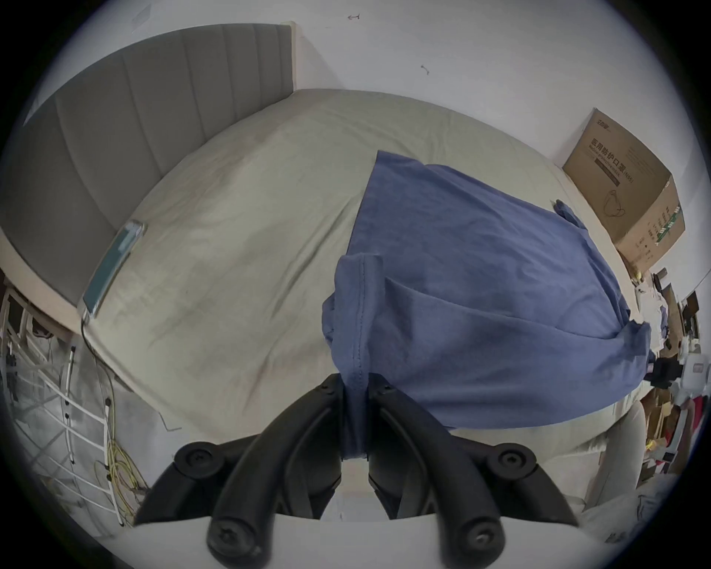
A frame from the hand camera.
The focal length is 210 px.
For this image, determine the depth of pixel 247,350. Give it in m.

0.150 m

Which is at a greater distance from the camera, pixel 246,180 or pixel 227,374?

pixel 246,180

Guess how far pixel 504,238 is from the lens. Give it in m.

0.241 m

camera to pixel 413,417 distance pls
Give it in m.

0.062 m

